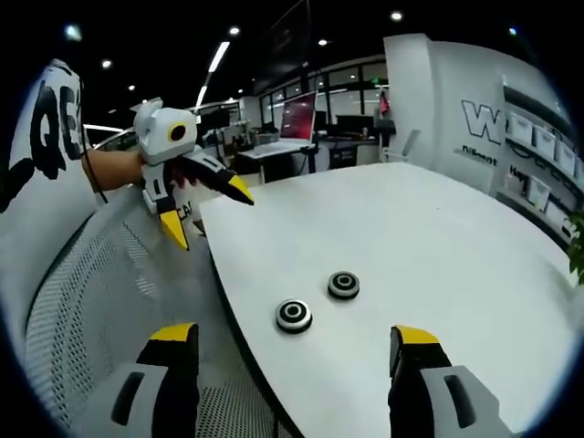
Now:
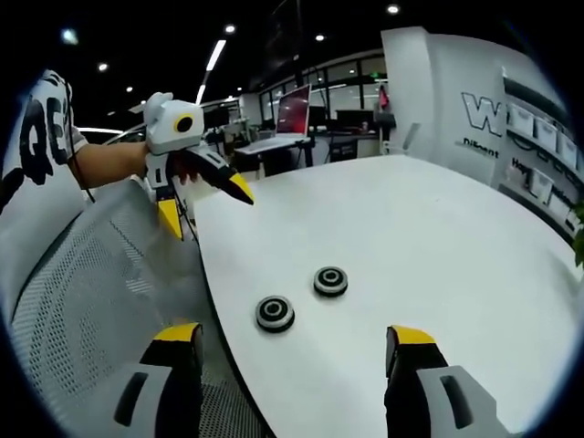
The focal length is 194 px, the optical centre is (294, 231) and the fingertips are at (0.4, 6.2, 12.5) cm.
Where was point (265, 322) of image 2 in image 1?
[286, 324]
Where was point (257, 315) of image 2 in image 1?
[277, 317]
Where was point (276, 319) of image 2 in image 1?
[296, 321]
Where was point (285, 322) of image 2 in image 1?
[305, 324]
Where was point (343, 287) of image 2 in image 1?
[356, 291]
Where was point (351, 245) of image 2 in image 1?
[360, 252]
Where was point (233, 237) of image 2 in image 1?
[242, 241]
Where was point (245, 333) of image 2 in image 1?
[266, 334]
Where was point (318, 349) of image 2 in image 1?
[335, 348]
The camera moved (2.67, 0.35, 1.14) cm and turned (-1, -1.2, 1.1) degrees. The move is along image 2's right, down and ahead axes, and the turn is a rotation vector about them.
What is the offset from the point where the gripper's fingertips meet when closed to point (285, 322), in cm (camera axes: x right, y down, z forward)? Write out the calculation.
Match in image 1: (305, 324)
Lens distortion: small
Corrected for the turn = (305, 324) rotated by (1, 1.2, -1.1) degrees = (311, 320)
Disparity in x = 311 - 285 = 26 px
Pixels from centre = 311 - 294 = 17 px
Depth = (focal length * move right - pixels from centre * move ahead) / disparity = (194 * 2.67 - 17 * 1.14) / 26 = (517.98 - 19.38) / 26 = 498.6 / 26 = 19.2 cm
Right of the camera: about -0.9 cm
Down from the camera: about 9.8 cm
Offset = (right, down, depth) - fingertips = (-0.9, 9.8, 19.2) - (0.4, 6.2, 12.5) = (-1.3, 3.6, 6.7) cm
Would closing now pinch that exact spot? no
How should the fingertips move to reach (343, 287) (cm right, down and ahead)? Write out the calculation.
Match in image 1: (356, 291)
Lens distortion: too large to triangulate
Depth by eye: about 21.1 cm
Right of the camera: about 5.7 cm
Down from the camera: about 6.5 cm
Offset = (right, down, depth) - fingertips = (5.7, 6.5, 21.1) - (0.4, 6.2, 12.5) = (5.3, 0.3, 8.6) cm
Would closing now pinch that exact spot? no
